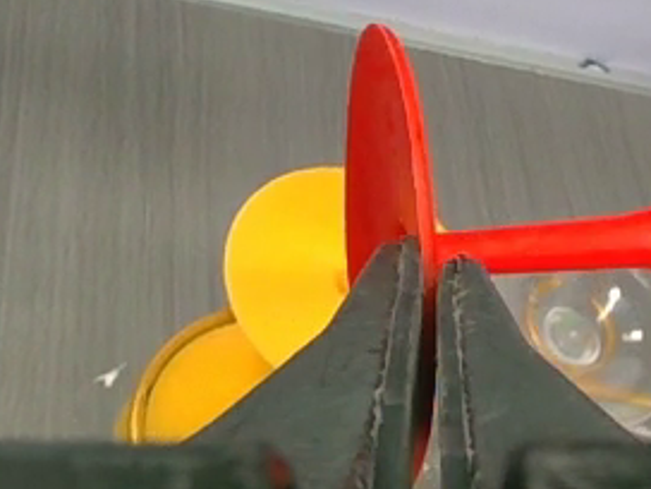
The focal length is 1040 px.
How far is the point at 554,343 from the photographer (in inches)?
12.88

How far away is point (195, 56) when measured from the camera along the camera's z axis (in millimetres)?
789

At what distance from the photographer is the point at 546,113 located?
0.888 meters

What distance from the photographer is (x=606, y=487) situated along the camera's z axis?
0.033m

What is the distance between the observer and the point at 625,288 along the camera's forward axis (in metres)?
0.341

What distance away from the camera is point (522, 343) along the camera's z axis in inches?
4.18

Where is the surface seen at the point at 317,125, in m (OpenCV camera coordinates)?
(-0.004, -0.091, 0.792)

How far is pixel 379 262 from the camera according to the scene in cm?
13.7

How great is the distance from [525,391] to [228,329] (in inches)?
11.46

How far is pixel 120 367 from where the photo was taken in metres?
0.639

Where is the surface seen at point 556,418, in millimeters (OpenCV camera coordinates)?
(19, 14, 86)

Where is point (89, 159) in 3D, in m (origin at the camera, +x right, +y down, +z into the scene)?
(-0.154, -0.058, 0.709)

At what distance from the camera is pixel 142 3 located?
31.42 inches
